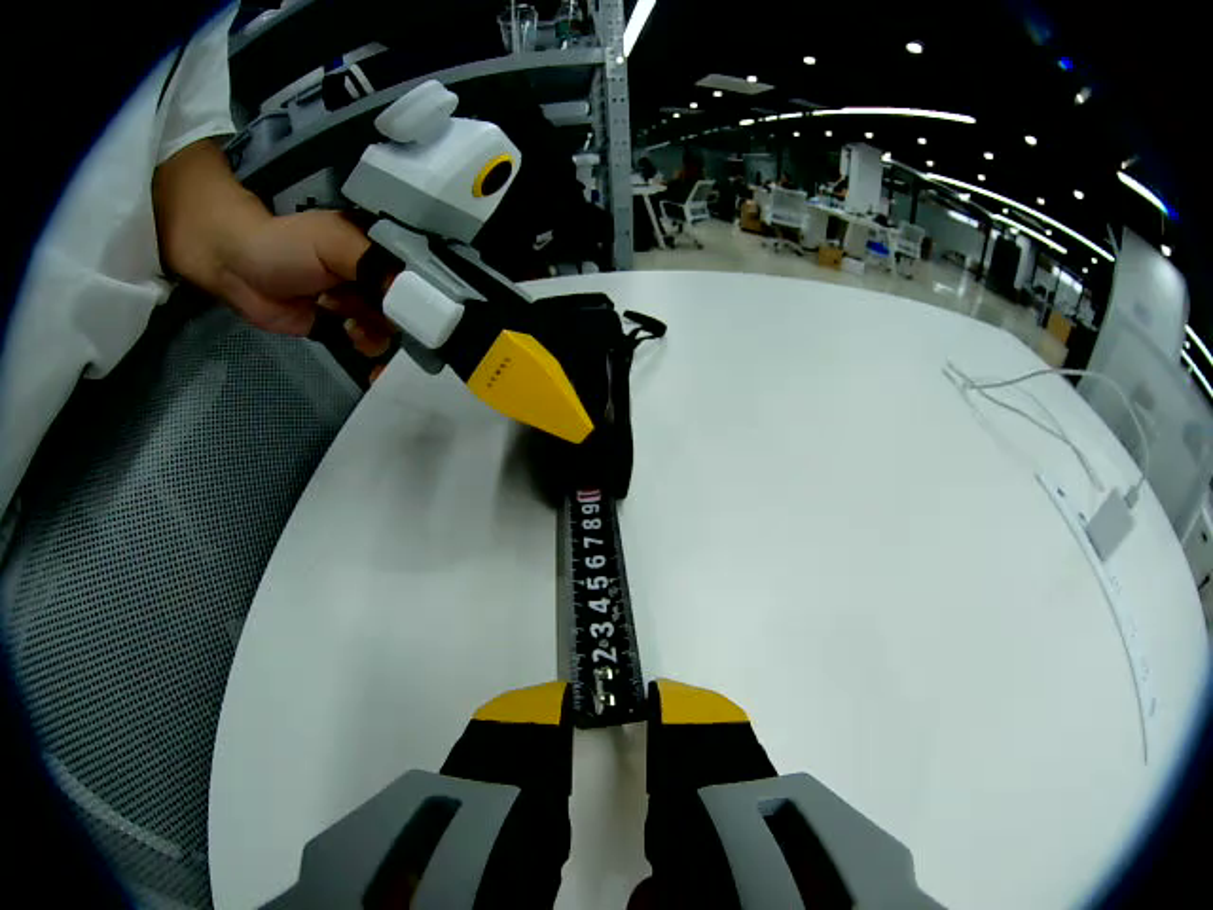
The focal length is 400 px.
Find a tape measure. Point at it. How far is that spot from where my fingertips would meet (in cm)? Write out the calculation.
Where the fingertips would meet: pixel (621, 666), depth ~ 12.5 cm
Tape measure: pixel (599, 645), depth ~ 11.6 cm
Ahead = object depth - fingertip depth = 11.6 - 12.5 = -0.9 cm
Right of the fingertips ~ -0.7 cm
Down from the fingertips ~ -1.2 cm
Distance = sqrt(ahead**2 + right**2 + down**2) = sqrt((-0.9)**2 + (-0.7)**2 + (-1.2)**2) = 1.7 cm
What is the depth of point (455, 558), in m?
0.179
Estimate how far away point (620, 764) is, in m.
0.112
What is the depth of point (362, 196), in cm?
11.8
